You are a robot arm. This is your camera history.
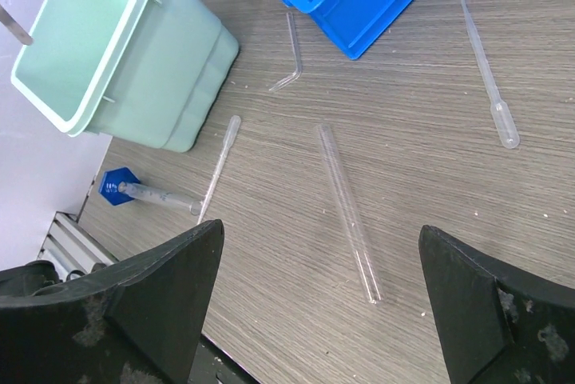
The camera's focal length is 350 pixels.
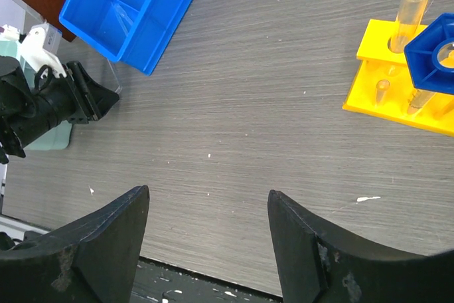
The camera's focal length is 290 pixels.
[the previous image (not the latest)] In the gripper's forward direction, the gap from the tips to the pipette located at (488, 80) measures 0.162 metres.
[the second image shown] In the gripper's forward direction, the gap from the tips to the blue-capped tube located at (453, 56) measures 0.090 metres.
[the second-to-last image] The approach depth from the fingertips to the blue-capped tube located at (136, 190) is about 0.216 metres.
